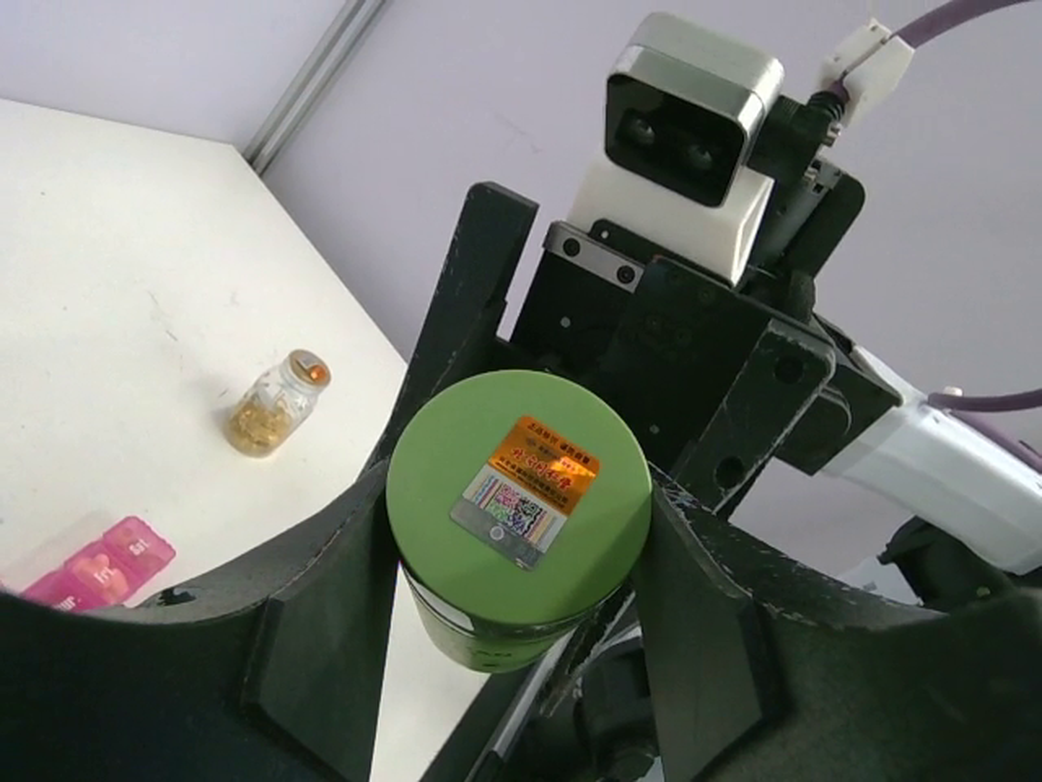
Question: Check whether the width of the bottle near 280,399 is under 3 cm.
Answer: no

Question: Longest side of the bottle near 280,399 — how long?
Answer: about 10.1 cm

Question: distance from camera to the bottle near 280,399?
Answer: about 51.3 cm

